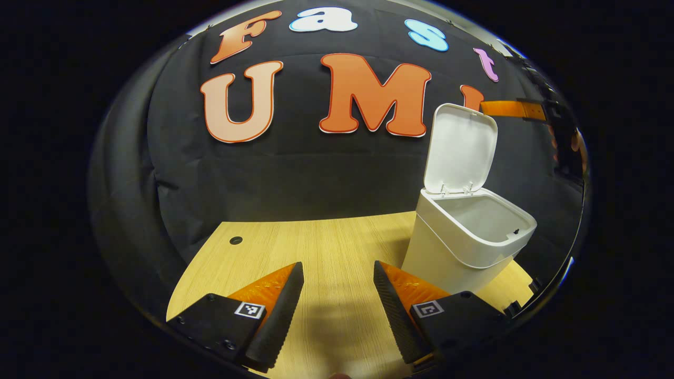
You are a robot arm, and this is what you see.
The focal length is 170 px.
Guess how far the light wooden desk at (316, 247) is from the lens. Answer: The depth is 49.3 centimetres.
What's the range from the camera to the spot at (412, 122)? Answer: Roughly 45.8 centimetres from the viewpoint.
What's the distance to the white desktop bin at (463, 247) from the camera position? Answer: It's 15.4 centimetres away.
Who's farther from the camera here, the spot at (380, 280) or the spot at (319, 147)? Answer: The spot at (319, 147) is further.
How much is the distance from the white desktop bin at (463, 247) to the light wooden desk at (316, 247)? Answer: That's roughly 42.0 centimetres.
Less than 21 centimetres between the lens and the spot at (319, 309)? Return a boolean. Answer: False
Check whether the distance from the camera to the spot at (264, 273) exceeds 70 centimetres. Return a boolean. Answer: False
